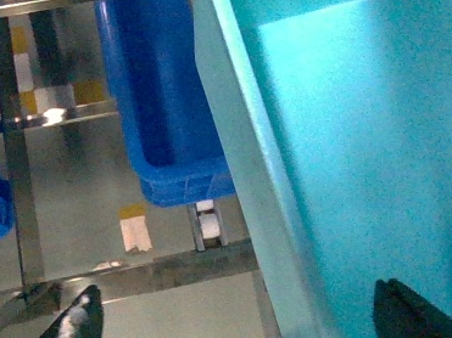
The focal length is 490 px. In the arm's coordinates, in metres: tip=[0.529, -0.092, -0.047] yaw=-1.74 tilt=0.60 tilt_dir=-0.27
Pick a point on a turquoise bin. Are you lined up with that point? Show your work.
Turquoise bin: pixel (388, 31)
Spot straight below the gripper: (204, 259)
Gap right in the image ≈ 0.087 m
Gap up in the image ≈ 0.099 m
Image right, in the arm's axes = (cos(yaw), sin(yaw)) = (cos(-1.74), sin(-1.74)) = (-0.168, -0.986)
Image up, in the arm's axes = (-sin(yaw), cos(yaw)) = (0.986, -0.168)
Move = gap right · image right + gap up · image up = 0.087 · (-0.168, -0.986) + 0.099 · (0.986, -0.168) = (0.083, -0.102) m
Goal = tip + move = (0.529, -0.092) + (0.083, -0.102) = (0.612, -0.194) m
Distance to move = √(0.083² + (-0.102)²) = 0.132 m
Lined up (within 0.02 m)? 0.132 ≥ 0.02, so no
